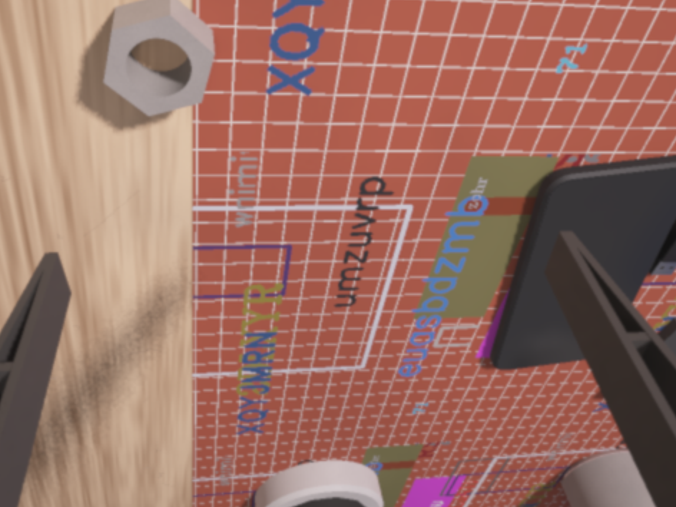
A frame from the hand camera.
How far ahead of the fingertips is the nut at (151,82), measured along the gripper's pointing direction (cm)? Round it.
Something like 10cm.
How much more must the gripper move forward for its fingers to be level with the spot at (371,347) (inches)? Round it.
That'd be 5in.
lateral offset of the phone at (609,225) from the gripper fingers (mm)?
From here, 151mm right.
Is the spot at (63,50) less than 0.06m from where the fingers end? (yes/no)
no
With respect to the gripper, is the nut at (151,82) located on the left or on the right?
Left for the nut at (151,82).
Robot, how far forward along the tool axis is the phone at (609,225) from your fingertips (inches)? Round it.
5in.
